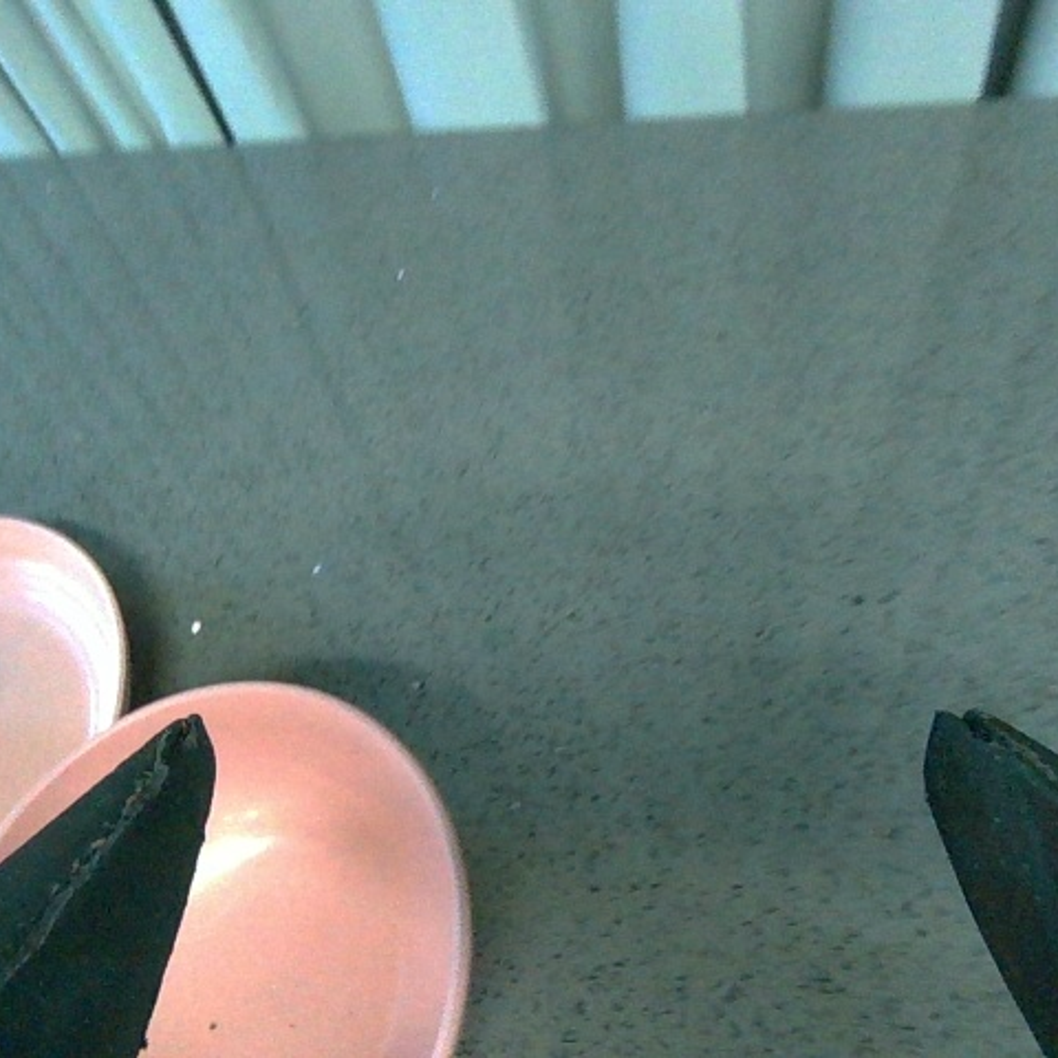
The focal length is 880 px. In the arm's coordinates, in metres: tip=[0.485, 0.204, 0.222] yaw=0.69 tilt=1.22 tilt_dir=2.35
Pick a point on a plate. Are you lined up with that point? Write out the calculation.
Plate: pixel (325, 926)
Going straight down, the gripper lands at: (650, 1023)
Error right in the picture ≈ -0.091 m
Error up in the picture ≈ 0.027 m
Picture right, in the arm's axes = (cos(yaw), sin(yaw)) = (cos(0.69), sin(0.69)) = (0.771, 0.637)
Picture up, in the arm's axes = (-sin(yaw), cos(yaw)) = (-0.637, 0.771)
Move = error right × picture right + error up × picture up = -0.091 × (0.771, 0.637) + 0.027 × (-0.637, 0.771) = (-0.087, -0.037) m
Target = tip + move = (0.485, 0.204) + (-0.087, -0.037) = (0.398, 0.167) m
Length of the move = √((-0.087)² + (-0.037)²) = 0.095 m
Lined up (within 0.02 m)? 0.095 ≥ 0.02, so no
